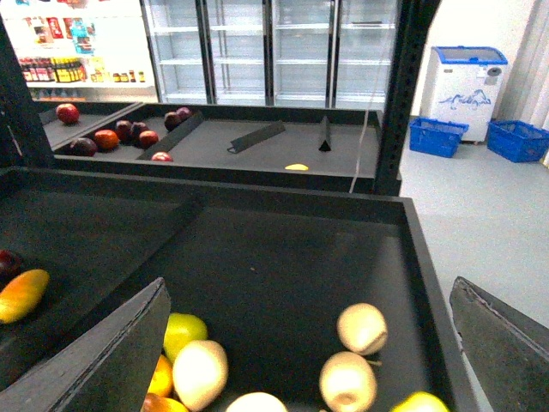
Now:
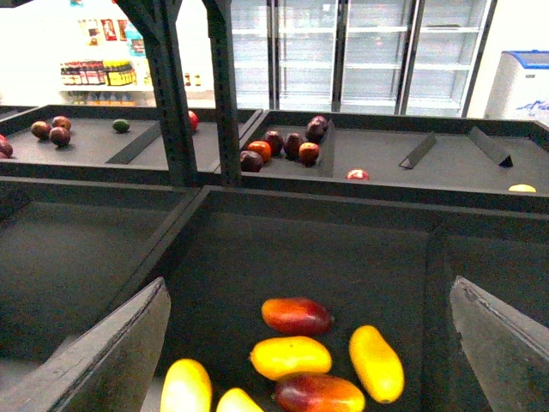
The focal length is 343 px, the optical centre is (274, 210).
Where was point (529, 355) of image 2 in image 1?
on the gripper
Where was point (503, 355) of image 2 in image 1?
on the gripper
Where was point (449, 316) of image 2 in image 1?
on the gripper
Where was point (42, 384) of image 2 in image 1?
on the gripper
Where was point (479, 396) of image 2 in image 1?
on the gripper
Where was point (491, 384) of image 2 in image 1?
on the gripper
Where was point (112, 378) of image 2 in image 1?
on the gripper
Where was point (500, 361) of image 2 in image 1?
on the gripper
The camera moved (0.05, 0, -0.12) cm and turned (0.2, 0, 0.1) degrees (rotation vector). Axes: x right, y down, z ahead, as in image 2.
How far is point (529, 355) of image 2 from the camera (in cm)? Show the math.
Match in image 1: it moves with the camera, so can't triangulate
Depth by eye ≈ 7.2 cm
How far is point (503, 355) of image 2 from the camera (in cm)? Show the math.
Match in image 1: it moves with the camera, so can't triangulate
Depth by eye ≈ 7.7 cm
